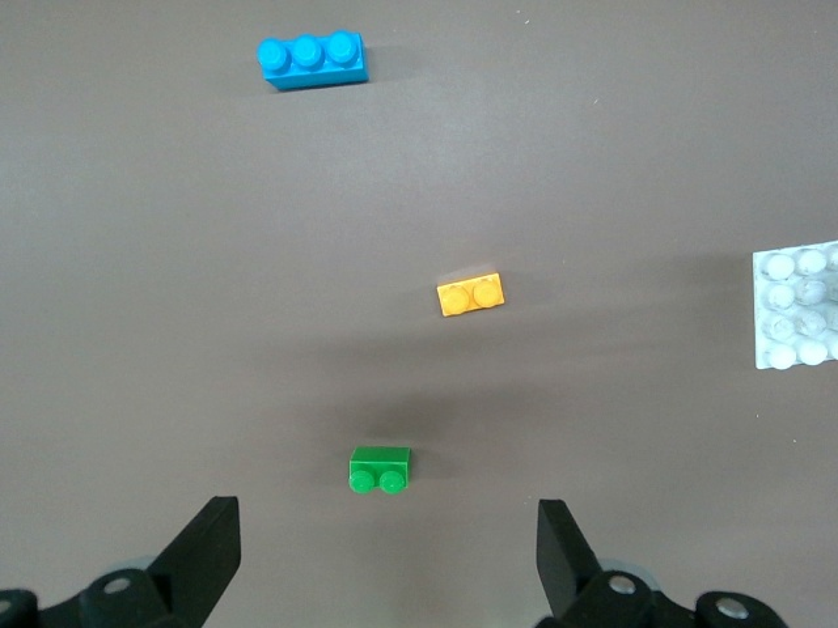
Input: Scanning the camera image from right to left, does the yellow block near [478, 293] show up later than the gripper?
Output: no
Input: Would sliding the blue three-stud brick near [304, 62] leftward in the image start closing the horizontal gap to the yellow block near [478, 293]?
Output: no
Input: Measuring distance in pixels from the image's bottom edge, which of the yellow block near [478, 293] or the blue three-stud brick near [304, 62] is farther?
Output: the blue three-stud brick
